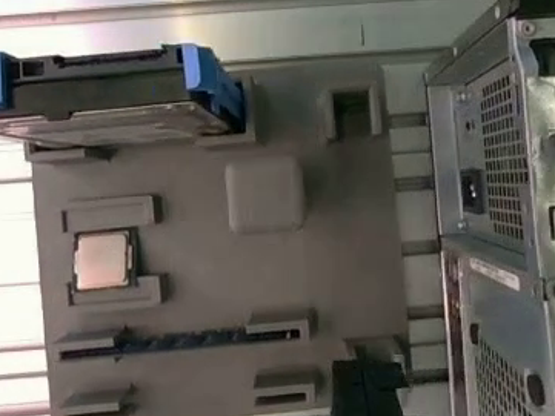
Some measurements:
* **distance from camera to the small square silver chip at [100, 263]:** 36.8 cm.
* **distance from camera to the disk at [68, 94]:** 22.5 cm.
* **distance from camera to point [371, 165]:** 36.8 cm.
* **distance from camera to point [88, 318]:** 37.7 cm.
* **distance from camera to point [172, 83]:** 22.2 cm.
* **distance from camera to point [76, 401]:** 36.7 cm.
